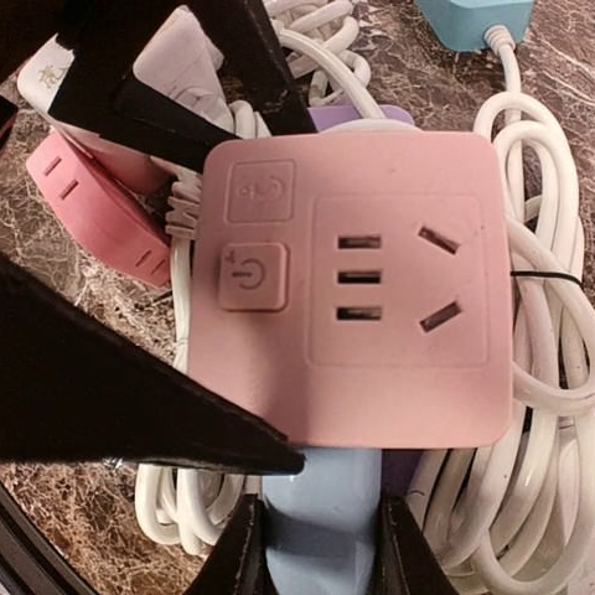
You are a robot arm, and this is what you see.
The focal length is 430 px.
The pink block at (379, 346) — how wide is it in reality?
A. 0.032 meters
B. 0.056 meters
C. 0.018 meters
B

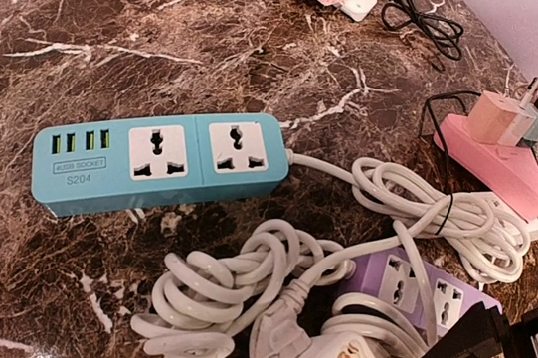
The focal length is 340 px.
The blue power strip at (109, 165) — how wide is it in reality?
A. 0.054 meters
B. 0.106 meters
A

